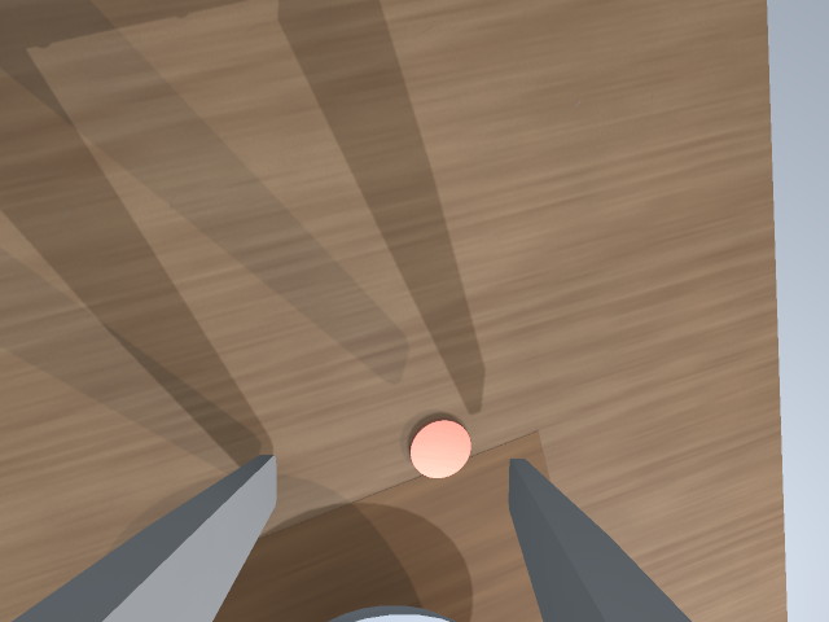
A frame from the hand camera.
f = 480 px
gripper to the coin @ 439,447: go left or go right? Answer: right
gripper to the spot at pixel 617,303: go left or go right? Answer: right
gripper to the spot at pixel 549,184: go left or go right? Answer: right
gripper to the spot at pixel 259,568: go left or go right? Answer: left
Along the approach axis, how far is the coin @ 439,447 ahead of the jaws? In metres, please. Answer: 0.014
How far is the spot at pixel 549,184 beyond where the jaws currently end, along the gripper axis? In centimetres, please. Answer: 1.3
